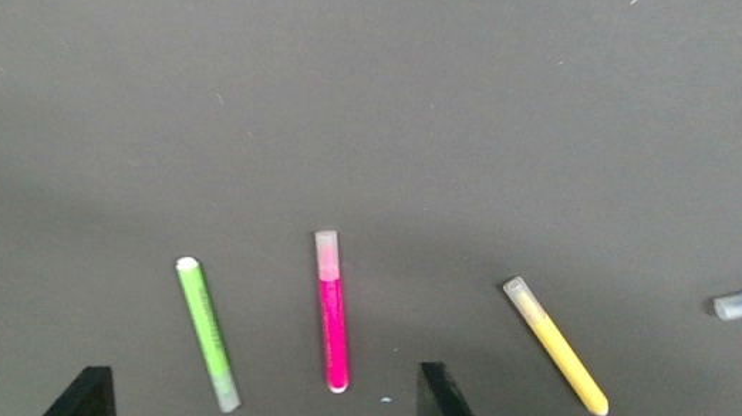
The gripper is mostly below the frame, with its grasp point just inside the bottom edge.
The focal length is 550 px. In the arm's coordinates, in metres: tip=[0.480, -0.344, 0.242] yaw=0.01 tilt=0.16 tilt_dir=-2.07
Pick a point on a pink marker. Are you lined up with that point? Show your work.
Pink marker: at (331, 317)
Spot straight below the gripper: (314, 203)
Offset right in the picture ≈ 0.012 m
Offset up in the picture ≈ -0.087 m
Picture right, in the arm's axes = (cos(yaw), sin(yaw)) = (cos(0.01), sin(0.01)) = (1.000, 0.010)
Picture up, in the arm's axes = (-sin(yaw), cos(yaw)) = (-0.010, 1.000)
Move = offset right · picture right + offset up · picture up = 0.012 · (1.000, 0.010) + (-0.087) · (-0.010, 1.000) = (0.013, -0.087) m
Target = tip + move = (0.480, -0.344) + (0.013, -0.087) = (0.493, -0.431) m
Length of the move = √(0.013² + (-0.087)²) = 0.088 m
Lined up (within 0.02 m)? 0.088 ≥ 0.02, so no
